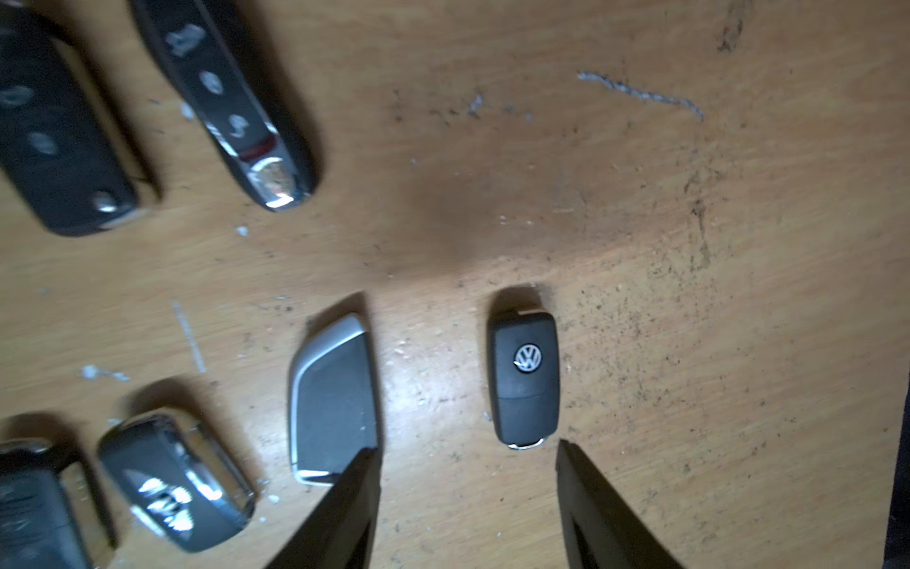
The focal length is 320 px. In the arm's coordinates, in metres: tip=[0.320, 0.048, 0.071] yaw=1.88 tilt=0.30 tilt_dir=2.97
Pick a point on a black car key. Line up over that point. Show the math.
Black car key: pixel (523, 346)
Going straight down, the gripper lands at: (443, 366)
Offset right in the picture ≈ 0.034 m
Offset up in the picture ≈ 0.013 m
Picture right, in the arm's axes = (cos(yaw), sin(yaw)) = (cos(1.88), sin(1.88)) = (-0.304, 0.953)
Picture up, in the arm's axes = (-sin(yaw), cos(yaw)) = (-0.953, -0.304)
Move = offset right × picture right + offset up × picture up = 0.034 × (-0.304, 0.953) + 0.013 × (-0.953, -0.304) = (-0.023, 0.028) m
New position = tip + move = (0.320, 0.048) + (-0.023, 0.028) = (0.297, 0.076) m
Distance to move = √((-0.023)² + 0.028²) = 0.036 m
Lined up before the move (within 0.02 m)? 0.036 ≥ 0.02, so no
